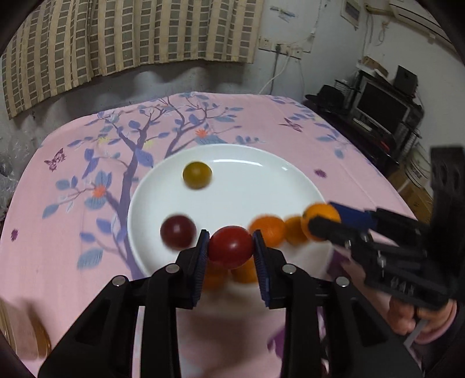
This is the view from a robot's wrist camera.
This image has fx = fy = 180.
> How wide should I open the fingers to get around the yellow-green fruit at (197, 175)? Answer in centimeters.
I'd say 4.2cm.
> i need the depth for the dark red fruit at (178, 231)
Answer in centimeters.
About 16.9cm from the camera.
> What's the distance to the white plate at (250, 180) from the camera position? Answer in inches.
About 11.0in.
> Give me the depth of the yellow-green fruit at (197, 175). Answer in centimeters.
It's roughly 23.9cm from the lens.
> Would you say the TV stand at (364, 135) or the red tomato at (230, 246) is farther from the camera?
The TV stand is the more distant one.
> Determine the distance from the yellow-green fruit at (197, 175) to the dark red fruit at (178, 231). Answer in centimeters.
About 9.3cm apart.
